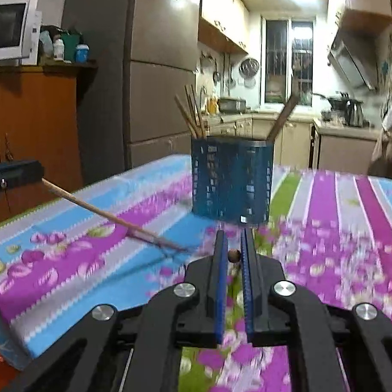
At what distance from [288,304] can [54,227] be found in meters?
0.47

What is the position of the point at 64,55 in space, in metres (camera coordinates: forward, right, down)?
(0.899, -0.585, -0.571)

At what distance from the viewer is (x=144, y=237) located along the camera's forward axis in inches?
16.27

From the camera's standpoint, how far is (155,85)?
1138 mm

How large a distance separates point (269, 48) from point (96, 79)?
3.06 metres

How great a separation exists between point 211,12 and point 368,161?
1839mm

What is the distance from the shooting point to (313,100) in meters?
3.24

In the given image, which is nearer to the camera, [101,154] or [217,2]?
[101,154]

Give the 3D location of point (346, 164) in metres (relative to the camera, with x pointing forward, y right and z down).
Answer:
(1.580, 1.029, -0.209)

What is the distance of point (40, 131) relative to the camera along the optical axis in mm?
913

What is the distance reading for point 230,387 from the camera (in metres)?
0.17

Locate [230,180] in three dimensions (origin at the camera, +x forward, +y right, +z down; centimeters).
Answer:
(42.4, 5.5, -2.5)

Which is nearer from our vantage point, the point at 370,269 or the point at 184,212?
the point at 370,269

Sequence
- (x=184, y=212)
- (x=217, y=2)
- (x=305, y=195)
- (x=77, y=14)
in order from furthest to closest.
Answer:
(x=217, y=2) → (x=77, y=14) → (x=305, y=195) → (x=184, y=212)

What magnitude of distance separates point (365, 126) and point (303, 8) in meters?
2.07

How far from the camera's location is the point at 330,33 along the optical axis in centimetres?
218.2

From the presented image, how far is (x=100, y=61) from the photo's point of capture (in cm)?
104.6

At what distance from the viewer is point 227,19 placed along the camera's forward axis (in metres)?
2.35

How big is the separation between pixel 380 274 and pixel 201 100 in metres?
2.91

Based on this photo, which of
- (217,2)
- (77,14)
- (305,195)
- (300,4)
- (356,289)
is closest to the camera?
(356,289)

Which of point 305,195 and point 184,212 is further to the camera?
point 305,195

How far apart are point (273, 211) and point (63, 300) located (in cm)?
39.5

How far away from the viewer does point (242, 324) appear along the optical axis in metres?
0.24
